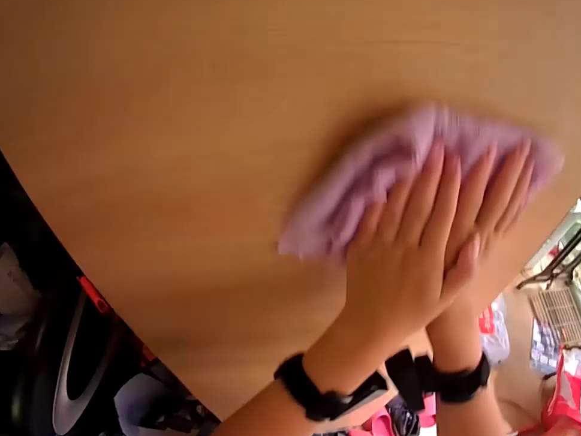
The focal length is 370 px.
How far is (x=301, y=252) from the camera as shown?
29.2 centimetres

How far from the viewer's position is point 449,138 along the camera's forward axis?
0.197 m

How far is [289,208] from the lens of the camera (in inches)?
9.92

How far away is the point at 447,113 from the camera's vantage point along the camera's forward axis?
18.9 centimetres

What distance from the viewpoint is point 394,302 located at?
261 mm

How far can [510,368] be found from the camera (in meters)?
1.424

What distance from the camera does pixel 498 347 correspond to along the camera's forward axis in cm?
129.1

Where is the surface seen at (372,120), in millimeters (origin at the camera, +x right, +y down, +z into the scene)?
(43, -53, 191)

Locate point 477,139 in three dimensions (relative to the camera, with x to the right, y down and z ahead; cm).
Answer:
(11.0, -5.0, 19.8)

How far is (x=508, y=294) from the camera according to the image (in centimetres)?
171.4

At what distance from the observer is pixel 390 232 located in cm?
25.0
